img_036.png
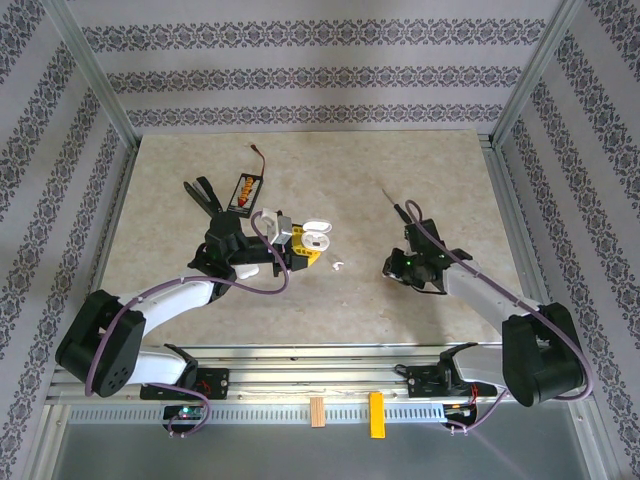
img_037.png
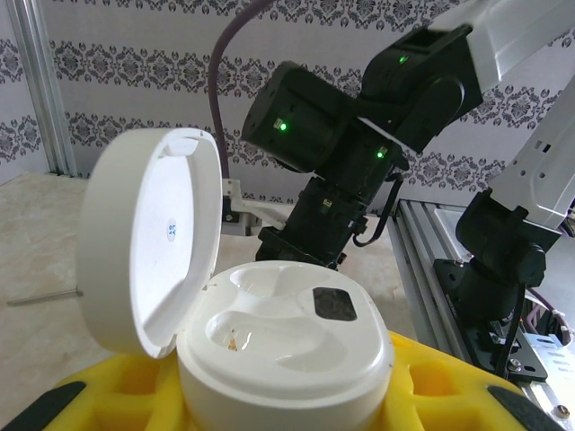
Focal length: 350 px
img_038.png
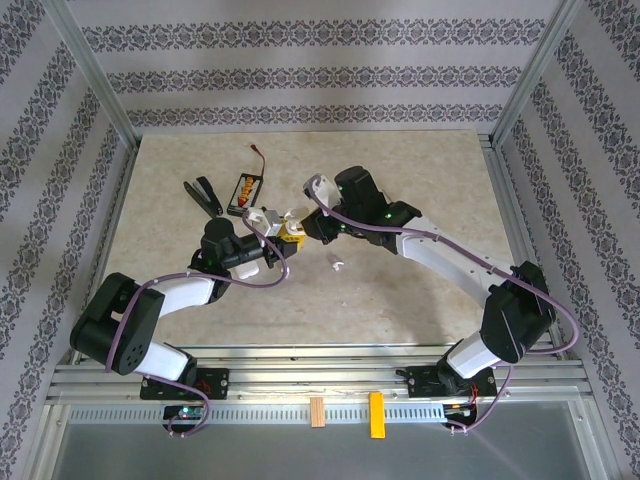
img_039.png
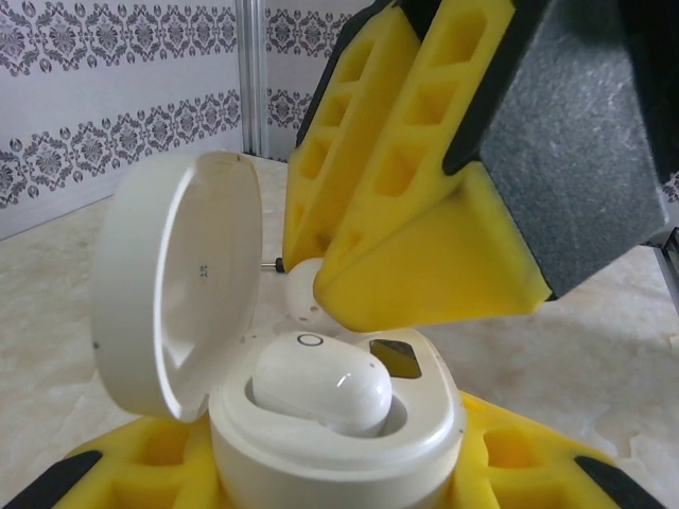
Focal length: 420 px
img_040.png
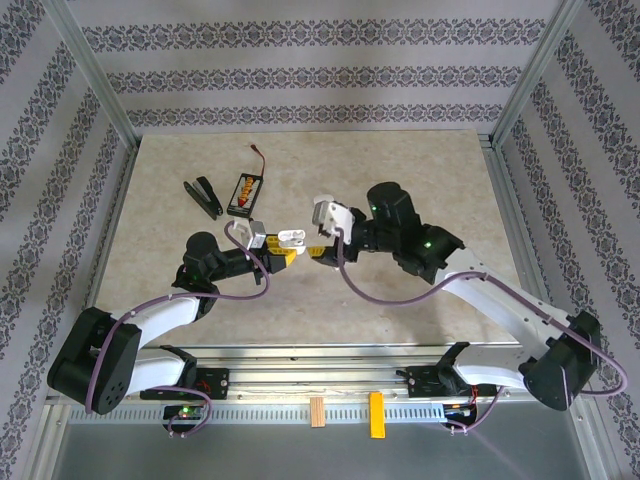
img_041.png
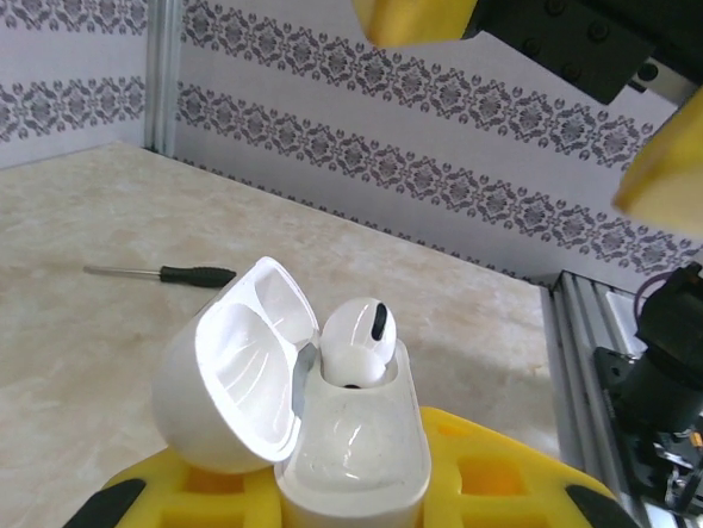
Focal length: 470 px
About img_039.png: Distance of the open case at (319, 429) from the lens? 5.3 centimeters
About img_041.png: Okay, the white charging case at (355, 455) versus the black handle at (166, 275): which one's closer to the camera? the white charging case
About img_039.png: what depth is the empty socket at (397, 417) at 6.0 centimeters
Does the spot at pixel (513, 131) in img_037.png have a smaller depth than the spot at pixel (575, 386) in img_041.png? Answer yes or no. no
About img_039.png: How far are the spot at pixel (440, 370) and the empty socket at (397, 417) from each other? 1.5 centimeters
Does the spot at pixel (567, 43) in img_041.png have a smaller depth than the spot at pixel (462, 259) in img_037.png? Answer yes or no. yes
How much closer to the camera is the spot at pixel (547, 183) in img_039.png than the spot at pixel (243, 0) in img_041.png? 65.3 centimeters
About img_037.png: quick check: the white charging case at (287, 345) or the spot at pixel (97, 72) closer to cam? the white charging case at (287, 345)
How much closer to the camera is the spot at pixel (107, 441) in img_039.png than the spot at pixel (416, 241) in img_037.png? 52.4 centimeters
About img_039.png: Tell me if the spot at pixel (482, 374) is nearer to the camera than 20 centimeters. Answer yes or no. no
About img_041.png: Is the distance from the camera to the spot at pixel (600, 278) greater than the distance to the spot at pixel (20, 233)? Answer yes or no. yes
